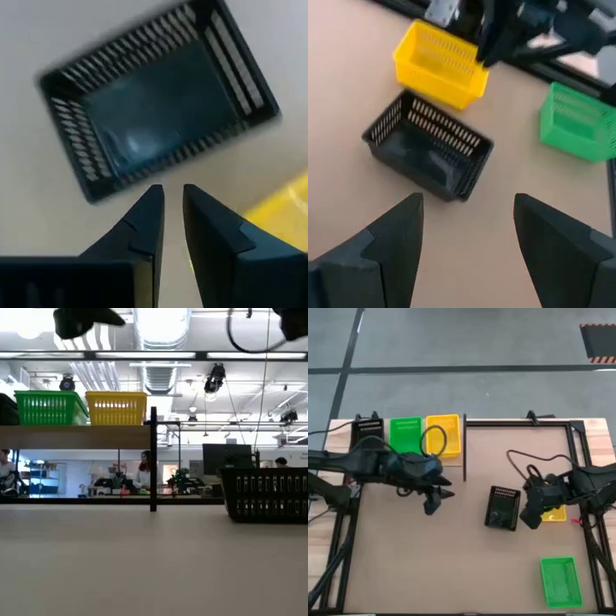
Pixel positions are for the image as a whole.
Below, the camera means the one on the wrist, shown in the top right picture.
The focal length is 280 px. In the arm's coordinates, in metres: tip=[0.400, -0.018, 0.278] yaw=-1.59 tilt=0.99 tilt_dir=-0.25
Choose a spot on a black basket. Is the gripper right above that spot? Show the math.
Black basket: pixel (428, 146)
Spot straight below the gripper: (378, 299)
Error right in the image ≈ 0.047 m
Error up in the image ≈ 0.217 m
Image right, in the arm's axes = (cos(yaw), sin(yaw)) = (cos(-1.59), sin(-1.59)) = (-0.019, -1.000)
Image up, in the arm's axes = (-sin(yaw), cos(yaw)) = (1.000, -0.019)
Move = error right * image right + error up * image up = 0.047 * (-0.019, -1.000) + 0.217 * (1.000, -0.019) = (0.216, -0.051) m
Goal = tip + move = (0.400, -0.018) + (0.216, -0.051) = (0.616, -0.069) m
Distance to move = sqrt(0.216^2 + (-0.051)^2) = 0.222 m
Lined up (within 0.02 m)? 0.222 >= 0.02, so no
